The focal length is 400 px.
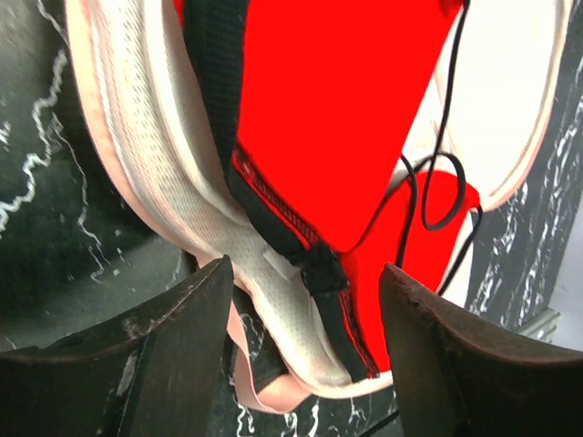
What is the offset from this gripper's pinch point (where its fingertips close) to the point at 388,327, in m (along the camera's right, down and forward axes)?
(0.027, 0.015, -0.022)

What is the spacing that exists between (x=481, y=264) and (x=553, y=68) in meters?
0.194

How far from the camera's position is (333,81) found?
0.479 ft

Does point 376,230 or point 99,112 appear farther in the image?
point 376,230

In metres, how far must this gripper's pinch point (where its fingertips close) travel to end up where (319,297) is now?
0.035

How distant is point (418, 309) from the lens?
0.306 ft

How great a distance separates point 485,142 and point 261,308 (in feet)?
0.792

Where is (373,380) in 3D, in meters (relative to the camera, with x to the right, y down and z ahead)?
(0.052, 0.103, 0.248)

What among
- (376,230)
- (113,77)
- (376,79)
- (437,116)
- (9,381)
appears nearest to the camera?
(9,381)

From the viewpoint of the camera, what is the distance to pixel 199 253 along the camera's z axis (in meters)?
0.160

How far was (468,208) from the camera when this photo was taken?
255 millimetres

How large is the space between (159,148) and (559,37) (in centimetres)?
37.1

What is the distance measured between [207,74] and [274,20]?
0.029 metres

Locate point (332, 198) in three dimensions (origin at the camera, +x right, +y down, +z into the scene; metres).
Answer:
(0.017, -0.008, 0.162)

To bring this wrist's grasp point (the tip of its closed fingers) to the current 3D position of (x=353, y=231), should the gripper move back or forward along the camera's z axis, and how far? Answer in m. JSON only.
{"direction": "forward", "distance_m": 0.021}

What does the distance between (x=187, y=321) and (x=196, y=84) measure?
0.074m

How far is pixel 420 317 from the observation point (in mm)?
89

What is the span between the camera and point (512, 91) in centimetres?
32.4

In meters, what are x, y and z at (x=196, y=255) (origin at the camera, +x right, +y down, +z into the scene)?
(-0.039, 0.015, 0.164)

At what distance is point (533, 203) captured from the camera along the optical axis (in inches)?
16.84

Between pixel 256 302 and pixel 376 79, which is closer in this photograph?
pixel 376 79

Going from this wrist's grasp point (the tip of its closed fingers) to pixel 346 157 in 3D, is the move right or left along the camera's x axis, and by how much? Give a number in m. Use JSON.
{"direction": "right", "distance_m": 0.018}

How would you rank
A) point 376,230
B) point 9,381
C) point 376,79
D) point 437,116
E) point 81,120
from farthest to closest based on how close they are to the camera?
point 437,116, point 376,230, point 376,79, point 81,120, point 9,381

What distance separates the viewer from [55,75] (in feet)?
0.426

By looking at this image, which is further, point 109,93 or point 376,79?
point 376,79

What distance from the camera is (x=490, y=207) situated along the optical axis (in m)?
0.331

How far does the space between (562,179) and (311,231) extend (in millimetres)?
453
